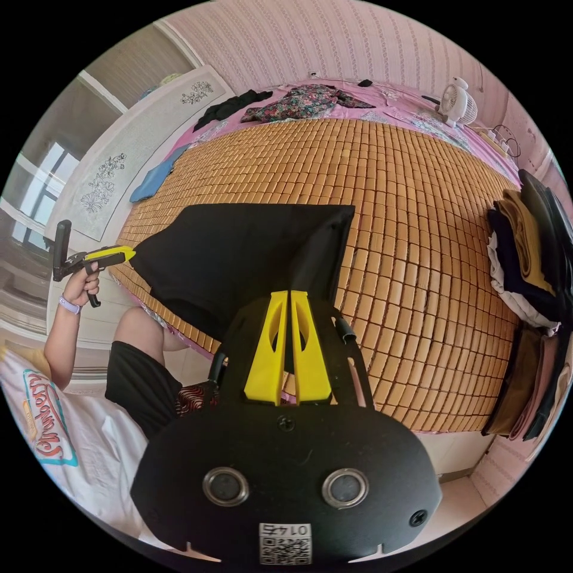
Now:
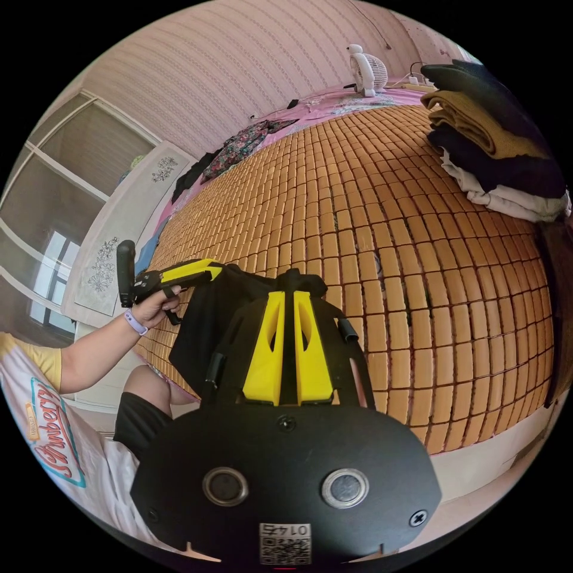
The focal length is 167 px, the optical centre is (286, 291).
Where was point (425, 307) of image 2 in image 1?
[440, 342]
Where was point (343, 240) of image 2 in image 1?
[409, 272]
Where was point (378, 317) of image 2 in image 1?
[415, 338]
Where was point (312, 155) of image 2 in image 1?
[392, 164]
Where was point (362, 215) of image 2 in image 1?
[427, 257]
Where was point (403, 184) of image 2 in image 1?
[459, 246]
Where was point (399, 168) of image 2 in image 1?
[460, 229]
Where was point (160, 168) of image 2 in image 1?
[194, 90]
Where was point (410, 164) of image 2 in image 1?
[468, 230]
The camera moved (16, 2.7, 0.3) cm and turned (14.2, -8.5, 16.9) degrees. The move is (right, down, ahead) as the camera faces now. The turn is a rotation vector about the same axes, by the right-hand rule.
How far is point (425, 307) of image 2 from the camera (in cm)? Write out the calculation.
Match in image 1: (440, 342)
Lens distortion: too large to triangulate
Estimated depth: about 14.1 cm
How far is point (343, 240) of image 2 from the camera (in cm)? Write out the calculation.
Match in image 1: (409, 272)
Lens distortion: too large to triangulate
Estimated depth: about 21.9 cm
